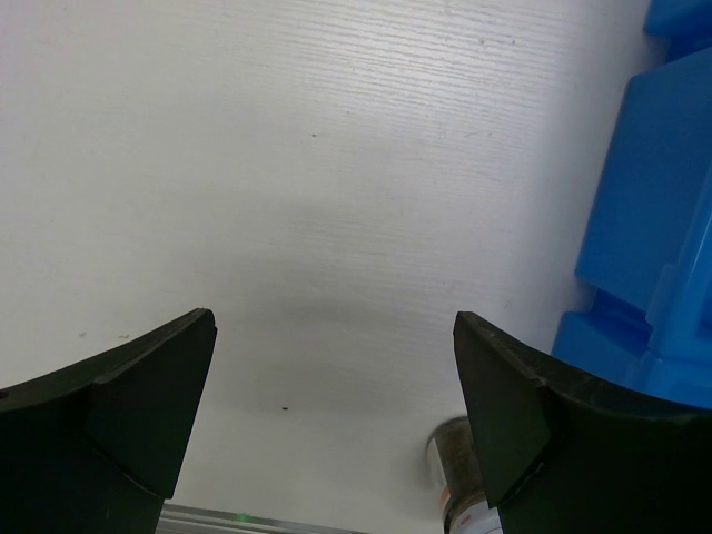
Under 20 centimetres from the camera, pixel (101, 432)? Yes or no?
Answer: Yes
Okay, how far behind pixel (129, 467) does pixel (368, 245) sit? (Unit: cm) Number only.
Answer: 19.9
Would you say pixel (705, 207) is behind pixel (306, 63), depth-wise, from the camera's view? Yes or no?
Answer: No
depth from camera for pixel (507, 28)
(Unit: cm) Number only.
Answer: 26.1
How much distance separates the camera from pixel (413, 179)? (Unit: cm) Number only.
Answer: 28.3
